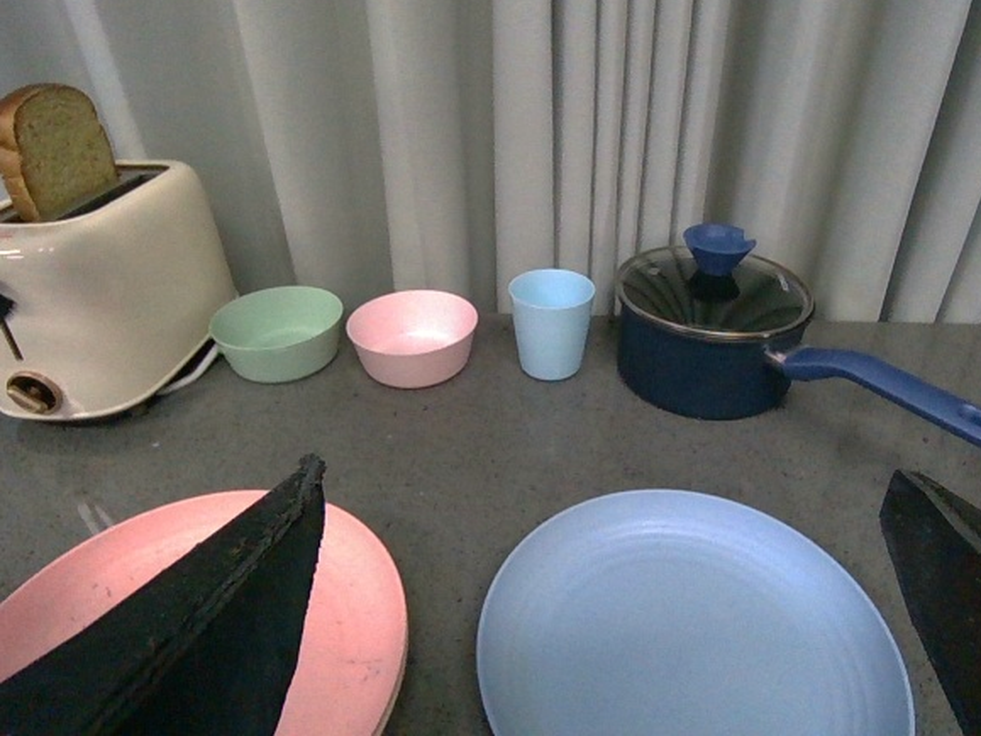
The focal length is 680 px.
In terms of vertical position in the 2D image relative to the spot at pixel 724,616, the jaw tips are further up.
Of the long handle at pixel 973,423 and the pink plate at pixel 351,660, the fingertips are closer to the pink plate.
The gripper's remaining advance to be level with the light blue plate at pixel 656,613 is 0.19 m.
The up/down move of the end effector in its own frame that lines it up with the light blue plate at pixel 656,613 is 0.27 m down.
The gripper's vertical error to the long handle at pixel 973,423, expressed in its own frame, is 0.19 m down.
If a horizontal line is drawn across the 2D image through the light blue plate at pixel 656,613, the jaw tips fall above it.
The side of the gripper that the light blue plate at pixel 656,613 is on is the right.
